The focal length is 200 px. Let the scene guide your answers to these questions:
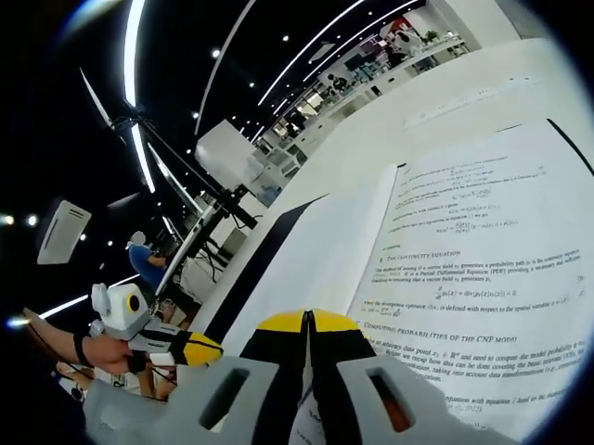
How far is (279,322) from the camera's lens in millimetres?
90

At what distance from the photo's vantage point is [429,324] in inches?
2.85

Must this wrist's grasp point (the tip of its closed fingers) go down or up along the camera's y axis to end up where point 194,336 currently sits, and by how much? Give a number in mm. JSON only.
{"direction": "down", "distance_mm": 81}

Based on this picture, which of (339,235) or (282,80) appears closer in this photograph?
(339,235)

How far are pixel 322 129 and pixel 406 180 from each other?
8.143 ft

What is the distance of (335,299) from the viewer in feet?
0.445

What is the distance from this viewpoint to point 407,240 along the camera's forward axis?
0.120 metres

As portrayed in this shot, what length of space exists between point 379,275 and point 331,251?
0.071 metres

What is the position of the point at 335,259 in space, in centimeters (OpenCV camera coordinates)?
(2.8, 2.9, 17.4)

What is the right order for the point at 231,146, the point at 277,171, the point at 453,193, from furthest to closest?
1. the point at 231,146
2. the point at 277,171
3. the point at 453,193

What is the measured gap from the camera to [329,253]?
0.615 ft

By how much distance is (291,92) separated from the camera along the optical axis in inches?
186.06

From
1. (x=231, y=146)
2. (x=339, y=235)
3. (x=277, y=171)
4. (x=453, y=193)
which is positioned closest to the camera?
(x=453, y=193)

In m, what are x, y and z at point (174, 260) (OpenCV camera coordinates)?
(-0.302, 0.077, 0.382)

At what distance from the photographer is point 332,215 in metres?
0.242

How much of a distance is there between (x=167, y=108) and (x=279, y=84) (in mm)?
3437

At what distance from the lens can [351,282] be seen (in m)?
0.137

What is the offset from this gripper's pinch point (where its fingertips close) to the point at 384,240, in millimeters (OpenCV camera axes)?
(56, -52, 14)

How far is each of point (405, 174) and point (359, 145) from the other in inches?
9.70

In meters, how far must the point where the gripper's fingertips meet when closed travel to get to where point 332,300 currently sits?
0.022

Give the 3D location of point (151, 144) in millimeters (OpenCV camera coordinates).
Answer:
(-374, -204, 341)

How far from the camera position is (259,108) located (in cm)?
479.0

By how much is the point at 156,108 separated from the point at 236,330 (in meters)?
3.771

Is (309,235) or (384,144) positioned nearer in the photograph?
(309,235)

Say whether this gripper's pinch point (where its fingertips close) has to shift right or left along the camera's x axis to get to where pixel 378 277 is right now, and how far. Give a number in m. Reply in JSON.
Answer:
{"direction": "right", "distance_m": 0.044}

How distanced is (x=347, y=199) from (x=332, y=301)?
0.463 ft

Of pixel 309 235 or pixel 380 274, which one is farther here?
pixel 309 235
